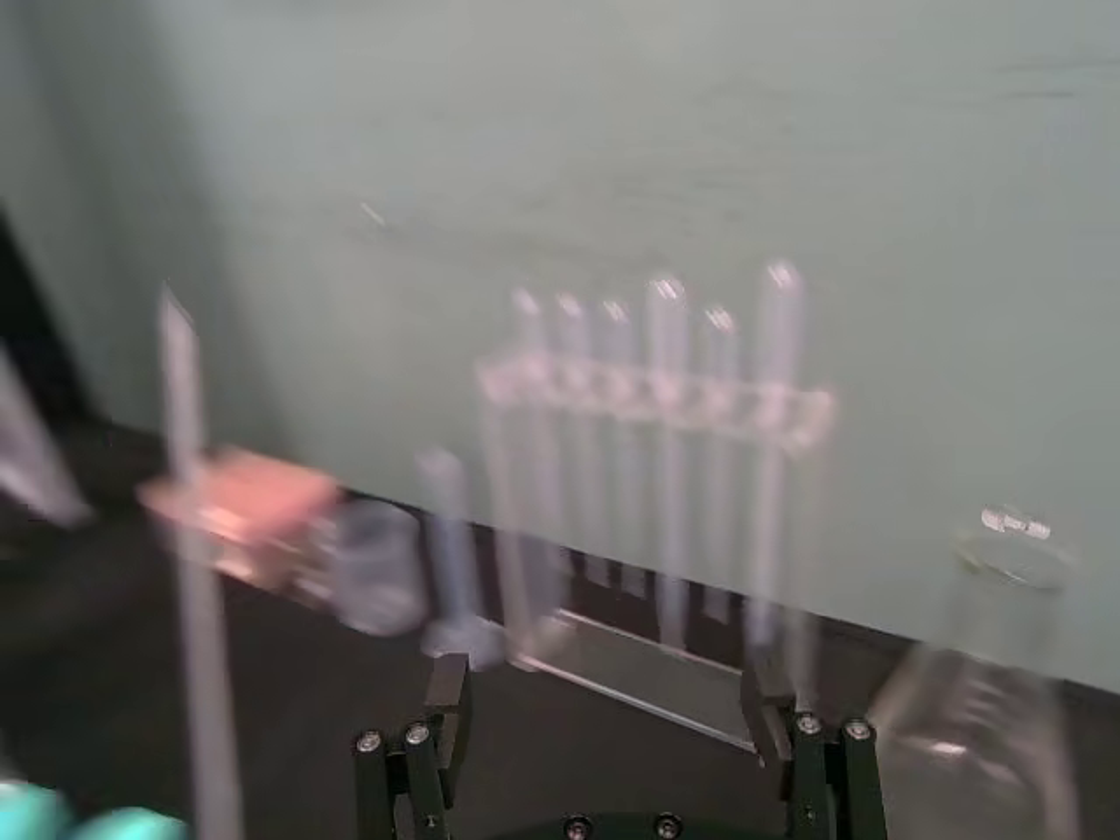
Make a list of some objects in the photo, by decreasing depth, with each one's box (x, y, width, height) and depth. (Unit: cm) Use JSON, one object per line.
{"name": "pink box", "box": [138, 448, 202, 140], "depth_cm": 49.8}
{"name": "clear plastic beaker", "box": [315, 500, 112, 135], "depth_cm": 46.7}
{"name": "clear graduated cylinder", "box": [416, 448, 88, 222], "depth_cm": 42.4}
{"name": "clear test tube rack", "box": [476, 345, 360, 404], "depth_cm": 33.6}
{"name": "glass erlenmeyer flask", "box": [872, 508, 206, 332], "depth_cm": 28.8}

